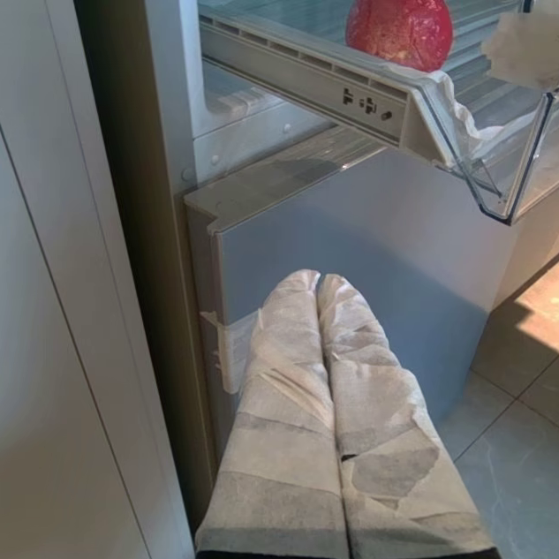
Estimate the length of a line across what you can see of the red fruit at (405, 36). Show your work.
Real span ≈ 7.8 cm
Opposite edges: (345, 36), (453, 36)
Span in the image = 453 - 345 = 108 px
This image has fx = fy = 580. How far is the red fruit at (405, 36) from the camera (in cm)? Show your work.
Distance = focal length × real span / span in the image = 580 × 7.8 / 108 = 41.9 cm
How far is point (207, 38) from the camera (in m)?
0.445
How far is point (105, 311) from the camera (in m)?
0.484
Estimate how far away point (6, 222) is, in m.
0.371
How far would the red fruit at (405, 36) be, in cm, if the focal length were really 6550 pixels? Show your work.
Distance = focal length × real span / span in the image = 6550 × 7.8 / 108 = 473.1 cm
